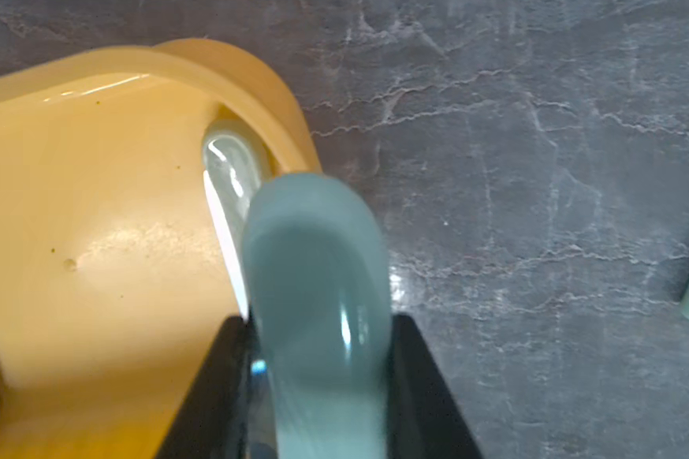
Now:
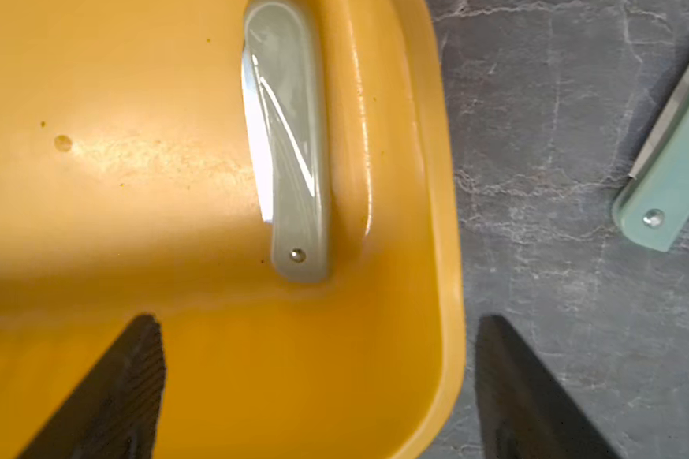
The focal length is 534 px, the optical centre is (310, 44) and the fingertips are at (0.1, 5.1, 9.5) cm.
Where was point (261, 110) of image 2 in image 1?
[226, 224]
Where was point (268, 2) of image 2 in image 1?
[220, 135]
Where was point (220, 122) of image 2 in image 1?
[196, 235]
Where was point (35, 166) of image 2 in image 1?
[49, 287]
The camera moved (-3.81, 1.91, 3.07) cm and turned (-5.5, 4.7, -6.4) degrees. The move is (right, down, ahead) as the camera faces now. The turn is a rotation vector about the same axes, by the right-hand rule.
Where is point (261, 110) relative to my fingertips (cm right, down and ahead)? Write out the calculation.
Match in image 1: (226, 224)
Lens distortion: small
With the camera's turn undone = (226, 224) rotated by (5.5, -4.7, 6.4) degrees = (167, 159)
Disparity in x = 167 - 261 = -94 px
Pixels from centre = 167 - 310 = -143 px
Depth = (focal length × move right - pixels from centre × move ahead) / disparity = (534 × (-3.81) - (-143) × 3.07) / (-94) = (-2034.54 - (-439.01)) / (-94) = -1595.53 / (-94) = 17.0 cm
Right of the camera ≈ -1.5 cm
Down from the camera ≈ 1.9 cm
From the fingertips = (right, down, depth) - fingertips = (-1.5, 1.9, 17.0) - (0.1, 5.1, 9.5) = (-1.6, -3.2, 7.5) cm
Would the fingertips close on that exact spot? no
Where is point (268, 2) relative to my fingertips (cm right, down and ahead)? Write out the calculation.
Match in image 1: (220, 135)
Lens distortion: small
With the camera's turn undone = (220, 135) rotated by (5.5, -4.7, 6.4) degrees = (169, 71)
Disparity in x = 169 - 268 = -99 px
Pixels from centre = 169 - 310 = -141 px
Depth = (focal length × move right - pixels from centre × move ahead) / disparity = (534 × (-3.81) - (-141) × 3.07) / (-99) = (-2034.54 - (-432.87)) / (-99) = -1601.67 / (-99) = 16.2 cm
Right of the camera = (x - centre x) × depth / focal length = (268 - 310) × 16.2 / 534 = -1.3 cm
Down from the camera = (y - centre y) × depth / focal length = (2 - 44) × 16.2 / 534 = -1.3 cm
From the fingertips = (right, down, depth) - fingertips = (-1.3, -1.3, 16.2) - (0.1, 5.1, 9.5) = (-1.4, -6.4, 6.7) cm
Would the fingertips close on that exact spot? no
